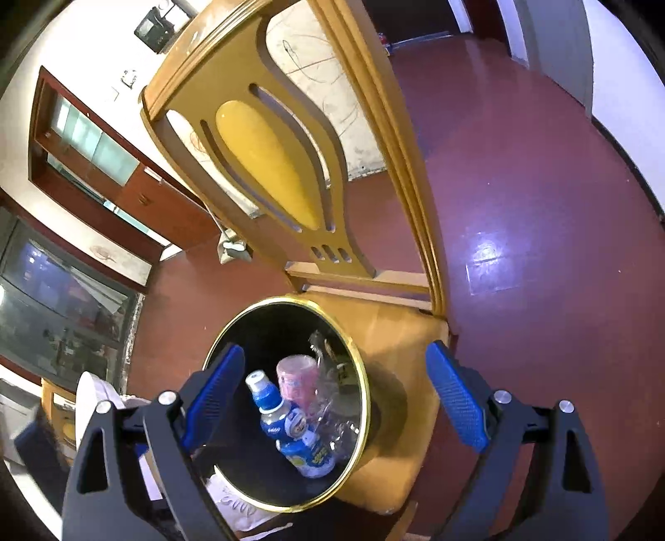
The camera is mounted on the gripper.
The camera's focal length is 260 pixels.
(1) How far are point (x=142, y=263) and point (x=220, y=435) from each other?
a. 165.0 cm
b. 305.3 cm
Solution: b
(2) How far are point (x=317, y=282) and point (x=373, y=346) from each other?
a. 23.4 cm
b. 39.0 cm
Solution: a
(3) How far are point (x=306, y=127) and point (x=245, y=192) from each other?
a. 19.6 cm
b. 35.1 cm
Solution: a
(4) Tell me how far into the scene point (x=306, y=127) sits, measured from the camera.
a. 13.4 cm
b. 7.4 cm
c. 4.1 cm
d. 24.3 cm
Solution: d
